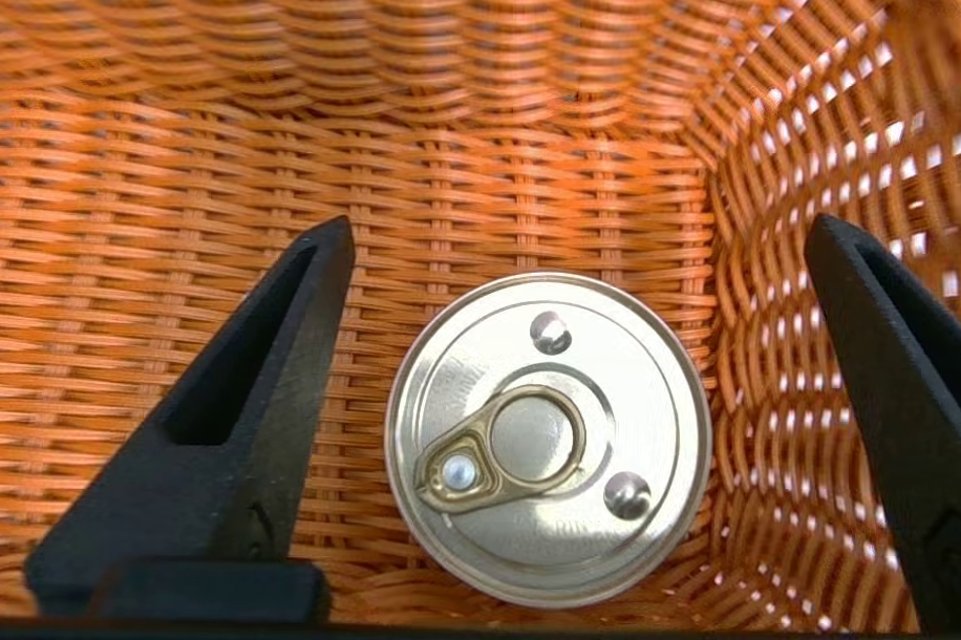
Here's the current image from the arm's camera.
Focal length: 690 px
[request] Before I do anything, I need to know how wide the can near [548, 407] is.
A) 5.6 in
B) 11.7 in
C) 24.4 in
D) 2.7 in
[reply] D)
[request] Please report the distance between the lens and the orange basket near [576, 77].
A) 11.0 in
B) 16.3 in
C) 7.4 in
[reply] C)
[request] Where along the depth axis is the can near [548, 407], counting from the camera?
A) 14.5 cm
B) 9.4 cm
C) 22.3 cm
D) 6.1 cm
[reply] A)
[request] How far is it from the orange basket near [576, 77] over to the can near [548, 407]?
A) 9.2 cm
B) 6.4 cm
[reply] A)
